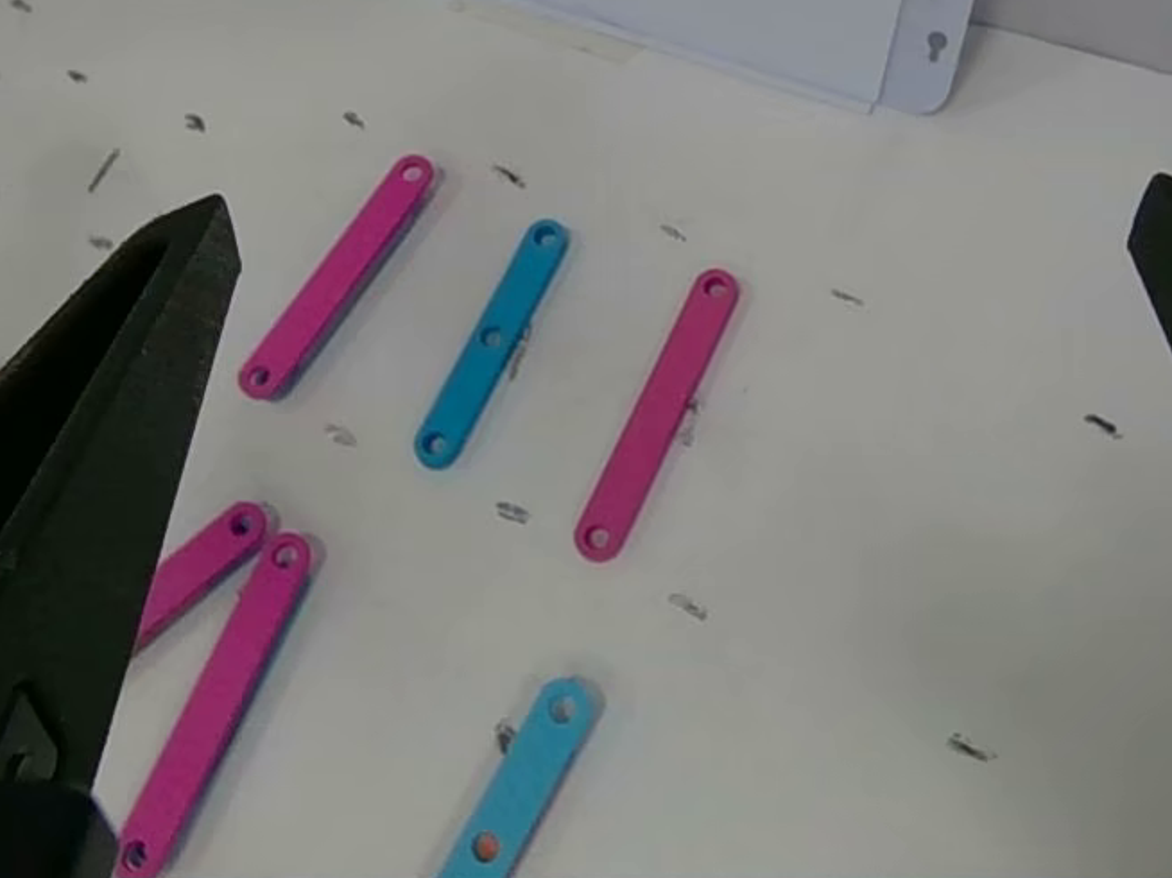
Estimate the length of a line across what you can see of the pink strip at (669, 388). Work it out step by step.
Real span ≈ 13.0 cm
Endpoints: (588, 559), (726, 272)
Span in the image = √((726 − 588)² + (559 − 272)²) = 318 px
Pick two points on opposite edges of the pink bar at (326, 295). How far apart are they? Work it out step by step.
Real span ≈ 13.0 cm
Endpoints: (252, 395), (428, 160)
Span in the image = √((428 − 252)² + (395 − 160)²) = 294 px
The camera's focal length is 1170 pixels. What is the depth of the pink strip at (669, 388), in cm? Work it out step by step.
Distance from the camera = focal length × real span ÷ span in the image = 1170 × 13.0 ÷ 318 = 47.8 cm
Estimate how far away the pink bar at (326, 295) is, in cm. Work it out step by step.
Distance from the camera = focal length × real span ÷ span in the image = 1170 × 13.0 ÷ 294 = 51.7 cm
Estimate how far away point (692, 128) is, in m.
0.528
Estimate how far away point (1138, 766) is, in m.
0.373
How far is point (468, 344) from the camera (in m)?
0.484
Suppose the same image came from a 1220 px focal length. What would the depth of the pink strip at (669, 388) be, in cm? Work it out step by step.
Distance from the camera = focal length × real span ÷ span in the image = 1220 × 13.0 ÷ 318 = 49.9 cm
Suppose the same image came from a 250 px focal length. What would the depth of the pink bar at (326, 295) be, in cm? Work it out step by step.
Distance from the camera = focal length × real span ÷ span in the image = 250 × 13.0 ÷ 294 = 11.1 cm
